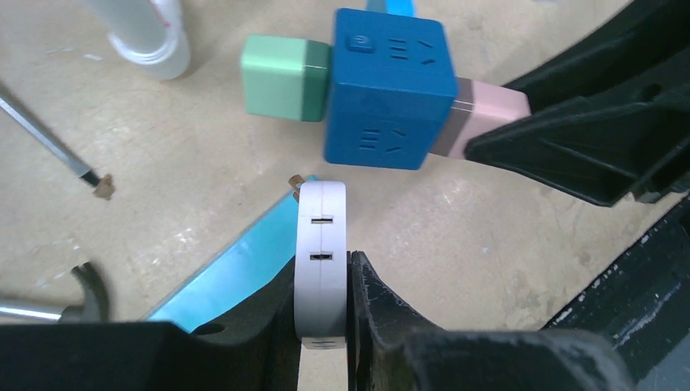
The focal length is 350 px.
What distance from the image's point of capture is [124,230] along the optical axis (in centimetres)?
23.0

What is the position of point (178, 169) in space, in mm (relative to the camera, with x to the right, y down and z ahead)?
(-117, -20, 236)

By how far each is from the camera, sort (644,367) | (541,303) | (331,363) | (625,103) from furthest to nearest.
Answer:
1. (644,367)
2. (541,303)
3. (331,363)
4. (625,103)

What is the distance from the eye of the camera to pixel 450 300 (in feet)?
0.958

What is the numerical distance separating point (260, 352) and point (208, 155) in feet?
0.668

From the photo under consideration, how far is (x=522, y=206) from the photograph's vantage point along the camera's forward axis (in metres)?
0.303

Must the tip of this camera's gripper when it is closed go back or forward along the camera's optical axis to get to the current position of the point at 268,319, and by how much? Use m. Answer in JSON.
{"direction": "back", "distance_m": 0.068}

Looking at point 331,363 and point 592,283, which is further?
point 592,283

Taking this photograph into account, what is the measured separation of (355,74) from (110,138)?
174mm

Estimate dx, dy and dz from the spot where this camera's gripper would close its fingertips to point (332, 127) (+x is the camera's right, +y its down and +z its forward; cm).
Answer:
(-0.1, -5.9, 2.2)

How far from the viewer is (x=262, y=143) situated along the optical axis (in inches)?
9.77

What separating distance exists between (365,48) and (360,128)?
1.45 inches

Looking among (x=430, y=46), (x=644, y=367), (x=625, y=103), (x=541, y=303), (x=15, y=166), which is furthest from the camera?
(x=644, y=367)

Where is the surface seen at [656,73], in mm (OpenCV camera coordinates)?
(124, -51, 141)

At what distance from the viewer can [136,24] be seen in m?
0.154

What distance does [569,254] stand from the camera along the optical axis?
0.319 m

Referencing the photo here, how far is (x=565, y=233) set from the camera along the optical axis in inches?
12.45

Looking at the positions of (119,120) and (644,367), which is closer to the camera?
(119,120)

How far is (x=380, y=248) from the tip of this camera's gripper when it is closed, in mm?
131

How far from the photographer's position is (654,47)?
0.164m

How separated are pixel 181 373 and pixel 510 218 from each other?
12.05 inches

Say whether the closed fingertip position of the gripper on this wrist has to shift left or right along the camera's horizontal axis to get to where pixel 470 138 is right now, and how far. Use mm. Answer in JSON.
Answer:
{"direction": "right", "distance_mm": 73}

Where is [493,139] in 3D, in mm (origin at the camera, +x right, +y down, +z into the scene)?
(74, -30, 180)

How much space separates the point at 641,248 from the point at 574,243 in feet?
0.256

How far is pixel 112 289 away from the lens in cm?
23.0
